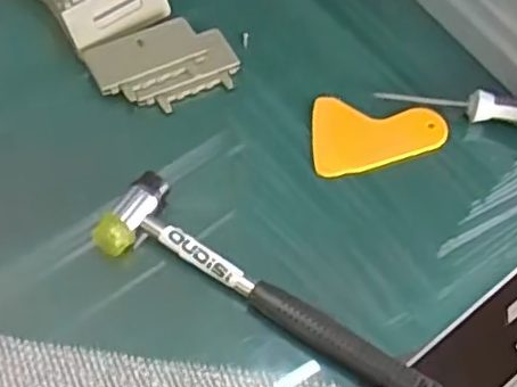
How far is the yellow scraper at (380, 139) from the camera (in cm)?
53.9
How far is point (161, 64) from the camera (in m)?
0.54
